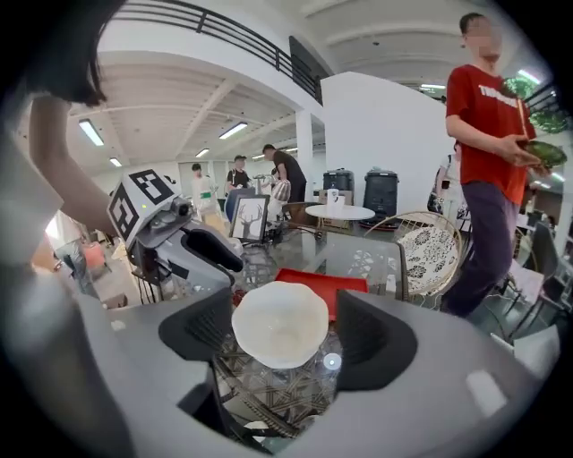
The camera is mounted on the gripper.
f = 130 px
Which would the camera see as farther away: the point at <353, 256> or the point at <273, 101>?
the point at <273, 101>
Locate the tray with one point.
<323, 284>
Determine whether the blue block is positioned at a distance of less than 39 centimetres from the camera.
blue block not visible
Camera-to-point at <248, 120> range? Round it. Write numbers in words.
two hundred eighty-two centimetres
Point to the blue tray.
not in this picture
